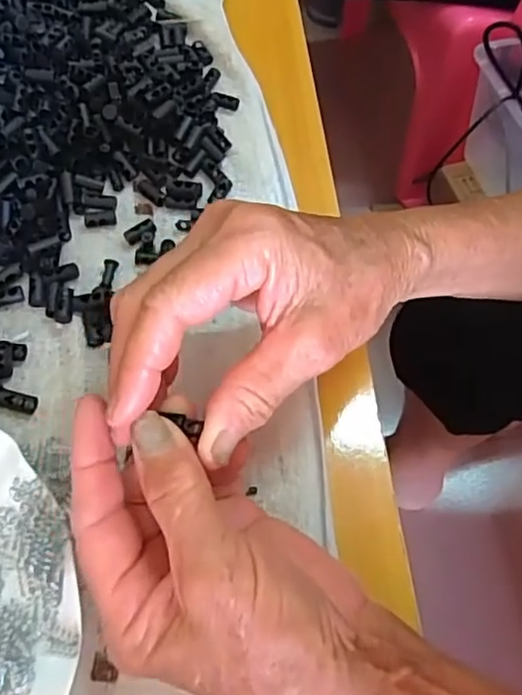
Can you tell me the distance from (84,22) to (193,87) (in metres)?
0.094

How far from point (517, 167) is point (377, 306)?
20.98 inches

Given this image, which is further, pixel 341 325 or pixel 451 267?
pixel 451 267

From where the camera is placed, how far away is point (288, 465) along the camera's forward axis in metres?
0.312

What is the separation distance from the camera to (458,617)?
0.767m

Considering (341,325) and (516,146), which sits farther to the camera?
(516,146)

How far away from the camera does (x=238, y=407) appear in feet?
0.793

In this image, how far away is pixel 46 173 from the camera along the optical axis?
0.354 meters

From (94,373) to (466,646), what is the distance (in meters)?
0.618

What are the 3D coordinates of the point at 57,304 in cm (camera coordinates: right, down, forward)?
(-10.7, -2.5, 32.9)

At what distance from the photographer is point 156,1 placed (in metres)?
0.433

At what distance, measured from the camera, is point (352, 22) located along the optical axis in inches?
45.90

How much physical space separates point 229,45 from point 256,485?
0.299 m

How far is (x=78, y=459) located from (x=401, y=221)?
167 mm

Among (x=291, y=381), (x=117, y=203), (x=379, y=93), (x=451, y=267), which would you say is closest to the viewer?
(x=291, y=381)

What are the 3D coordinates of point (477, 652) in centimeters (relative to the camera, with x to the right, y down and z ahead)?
(24.2, 33.2, 74.9)

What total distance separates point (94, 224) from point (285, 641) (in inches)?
9.56

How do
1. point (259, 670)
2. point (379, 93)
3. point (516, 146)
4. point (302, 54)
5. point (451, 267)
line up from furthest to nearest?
point (379, 93)
point (516, 146)
point (302, 54)
point (451, 267)
point (259, 670)

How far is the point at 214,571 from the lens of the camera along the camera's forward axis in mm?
215

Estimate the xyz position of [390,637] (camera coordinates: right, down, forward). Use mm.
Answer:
(47, 104, 245)

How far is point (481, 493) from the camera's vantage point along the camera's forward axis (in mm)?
815

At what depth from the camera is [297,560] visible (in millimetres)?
249

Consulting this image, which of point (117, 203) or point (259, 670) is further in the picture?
point (117, 203)
